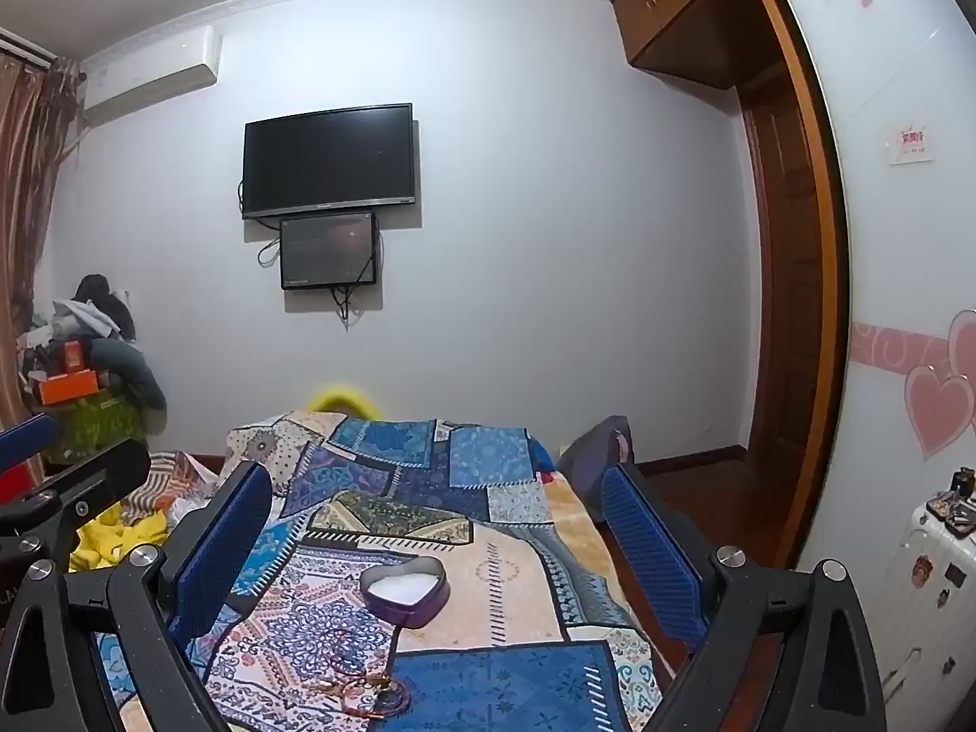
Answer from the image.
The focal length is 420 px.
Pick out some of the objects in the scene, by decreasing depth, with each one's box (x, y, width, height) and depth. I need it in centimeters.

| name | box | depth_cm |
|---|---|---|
| small black monitor | [280, 212, 97, 78] | 157.9 |
| dark grey bag | [556, 415, 77, 109] | 155.9 |
| black flat-screen television | [241, 104, 174, 115] | 152.5 |
| white air conditioner | [84, 25, 136, 102] | 136.9 |
| yellow cloth | [69, 502, 98, 70] | 56.0 |
| purple heart-shaped box | [359, 556, 91, 72] | 37.2 |

